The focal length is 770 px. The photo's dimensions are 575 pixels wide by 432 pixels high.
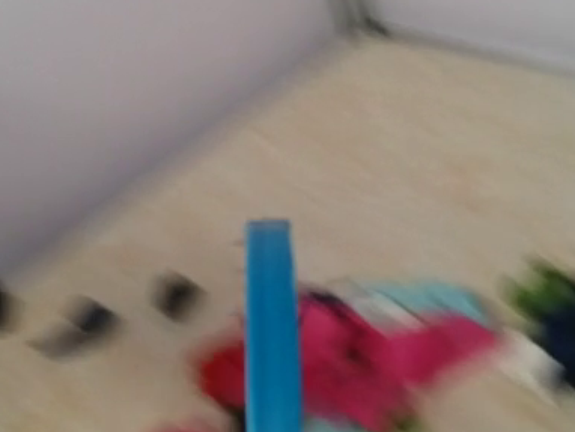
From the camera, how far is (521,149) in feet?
2.092

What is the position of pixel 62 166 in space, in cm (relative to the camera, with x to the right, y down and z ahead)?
(-24.1, -5.4, 80.4)

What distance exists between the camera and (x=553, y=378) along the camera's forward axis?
435mm

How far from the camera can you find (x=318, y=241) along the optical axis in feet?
2.078

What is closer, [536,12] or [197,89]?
[536,12]

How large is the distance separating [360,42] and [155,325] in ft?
1.518

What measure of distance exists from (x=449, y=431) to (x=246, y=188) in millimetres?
359

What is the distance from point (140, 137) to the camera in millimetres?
852

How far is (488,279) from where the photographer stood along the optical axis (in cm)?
53.2

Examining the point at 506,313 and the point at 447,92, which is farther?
the point at 447,92

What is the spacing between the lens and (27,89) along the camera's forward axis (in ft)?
2.481

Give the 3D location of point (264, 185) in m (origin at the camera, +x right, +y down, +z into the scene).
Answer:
(-0.022, -0.029, 0.731)

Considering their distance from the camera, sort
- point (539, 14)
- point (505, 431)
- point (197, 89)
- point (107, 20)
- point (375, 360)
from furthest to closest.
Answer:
point (197, 89) > point (107, 20) > point (539, 14) > point (375, 360) > point (505, 431)

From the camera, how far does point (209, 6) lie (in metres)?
0.856

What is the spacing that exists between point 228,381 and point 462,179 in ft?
0.851

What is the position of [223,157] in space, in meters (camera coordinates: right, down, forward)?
(-0.067, -0.062, 0.803)

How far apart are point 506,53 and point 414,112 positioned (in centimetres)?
14.0

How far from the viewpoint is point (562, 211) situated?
1.838ft

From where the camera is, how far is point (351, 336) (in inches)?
18.63

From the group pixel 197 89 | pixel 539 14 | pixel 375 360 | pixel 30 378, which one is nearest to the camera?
pixel 375 360

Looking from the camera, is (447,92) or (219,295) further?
(447,92)

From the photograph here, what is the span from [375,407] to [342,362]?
0.123 feet

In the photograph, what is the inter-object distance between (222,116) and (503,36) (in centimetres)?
33.6
